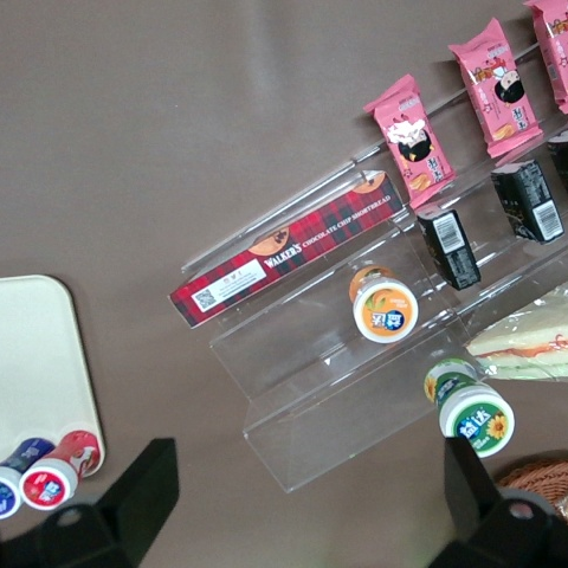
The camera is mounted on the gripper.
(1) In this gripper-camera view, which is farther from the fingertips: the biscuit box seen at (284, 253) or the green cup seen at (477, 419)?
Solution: The biscuit box
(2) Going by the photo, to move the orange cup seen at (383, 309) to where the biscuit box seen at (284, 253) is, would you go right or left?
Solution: Left
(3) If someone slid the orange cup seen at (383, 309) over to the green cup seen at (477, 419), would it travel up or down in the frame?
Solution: Down
